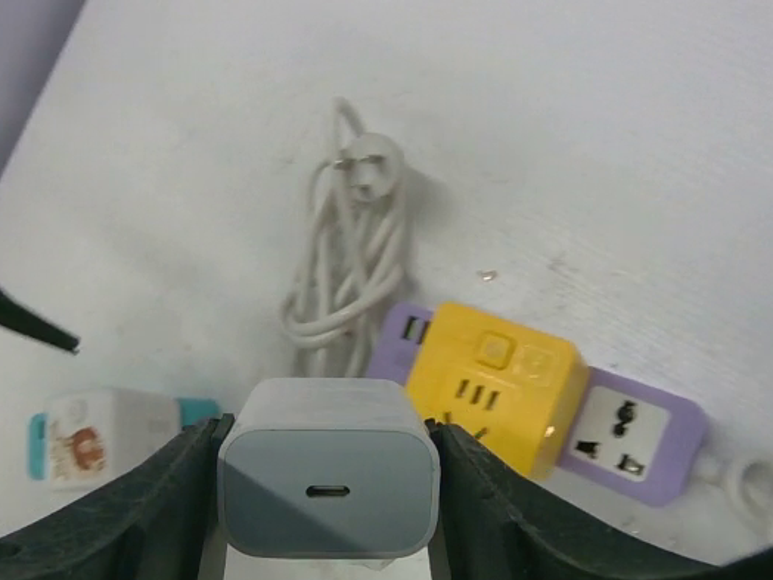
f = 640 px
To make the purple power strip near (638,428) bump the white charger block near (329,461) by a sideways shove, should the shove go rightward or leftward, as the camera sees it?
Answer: leftward
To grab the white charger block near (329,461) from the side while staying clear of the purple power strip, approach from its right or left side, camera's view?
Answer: left
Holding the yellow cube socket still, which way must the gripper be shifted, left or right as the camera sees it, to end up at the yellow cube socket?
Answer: right
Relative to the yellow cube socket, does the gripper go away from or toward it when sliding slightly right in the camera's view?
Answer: toward
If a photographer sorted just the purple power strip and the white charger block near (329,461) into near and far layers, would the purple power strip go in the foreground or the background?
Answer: the background
